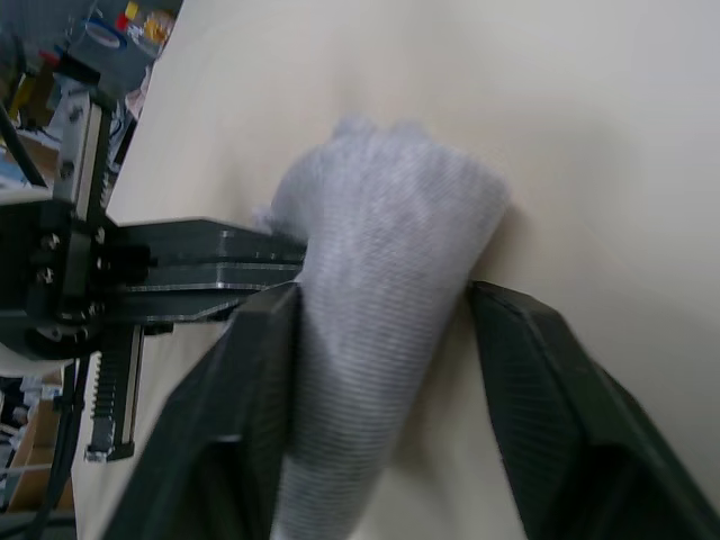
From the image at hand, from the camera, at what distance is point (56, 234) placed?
123 millimetres

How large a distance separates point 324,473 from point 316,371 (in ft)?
0.062

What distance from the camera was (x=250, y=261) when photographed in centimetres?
12.2

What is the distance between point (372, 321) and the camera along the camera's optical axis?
0.079m

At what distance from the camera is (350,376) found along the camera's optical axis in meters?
0.079

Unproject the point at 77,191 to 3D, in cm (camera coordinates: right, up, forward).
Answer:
(-8.5, 2.3, 13.2)

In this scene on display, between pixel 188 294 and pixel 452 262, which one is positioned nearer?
pixel 452 262

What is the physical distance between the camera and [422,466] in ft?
0.298

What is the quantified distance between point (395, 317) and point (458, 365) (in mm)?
21

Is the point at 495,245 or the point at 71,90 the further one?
the point at 71,90

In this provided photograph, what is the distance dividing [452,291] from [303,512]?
0.050 m

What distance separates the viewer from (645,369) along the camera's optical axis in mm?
68

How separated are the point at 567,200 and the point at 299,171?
63 millimetres

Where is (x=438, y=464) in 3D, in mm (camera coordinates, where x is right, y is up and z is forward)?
(16, -40, 88)

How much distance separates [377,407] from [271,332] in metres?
0.025

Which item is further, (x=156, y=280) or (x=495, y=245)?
(x=156, y=280)

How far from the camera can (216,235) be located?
126 millimetres

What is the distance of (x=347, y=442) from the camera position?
80 millimetres

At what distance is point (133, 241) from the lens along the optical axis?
0.136 m

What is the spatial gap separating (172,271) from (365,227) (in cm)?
7.4

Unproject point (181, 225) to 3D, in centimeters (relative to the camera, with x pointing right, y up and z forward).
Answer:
(-5.3, 1.2, 13.2)
